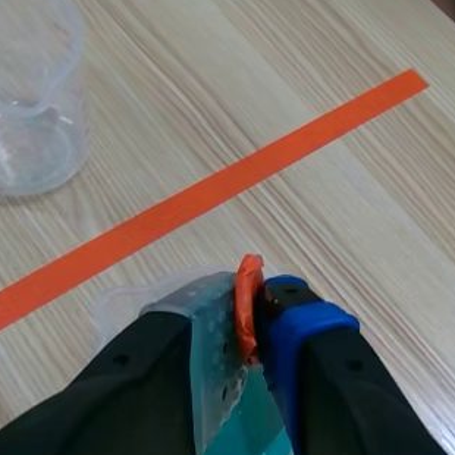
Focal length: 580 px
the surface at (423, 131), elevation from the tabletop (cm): 0
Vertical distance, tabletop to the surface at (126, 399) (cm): 22
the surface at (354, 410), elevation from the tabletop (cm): 22
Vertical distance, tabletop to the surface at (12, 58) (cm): 3
